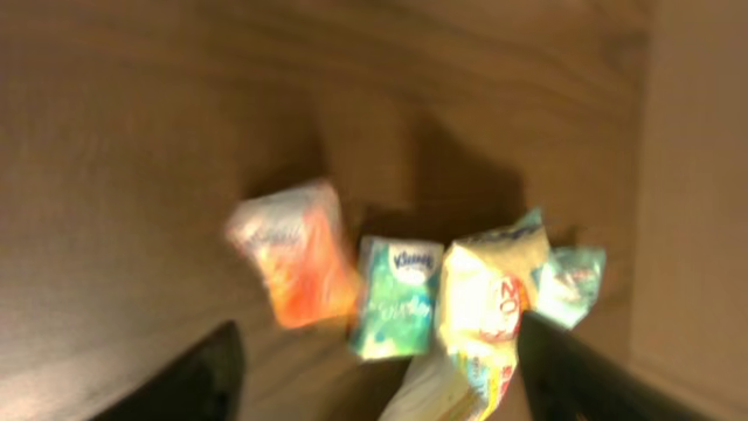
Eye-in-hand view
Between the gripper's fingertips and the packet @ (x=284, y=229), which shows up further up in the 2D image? the packet @ (x=284, y=229)
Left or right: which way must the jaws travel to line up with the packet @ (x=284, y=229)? left
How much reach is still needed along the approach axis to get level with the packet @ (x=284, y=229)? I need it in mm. 95 mm
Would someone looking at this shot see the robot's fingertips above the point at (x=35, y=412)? yes
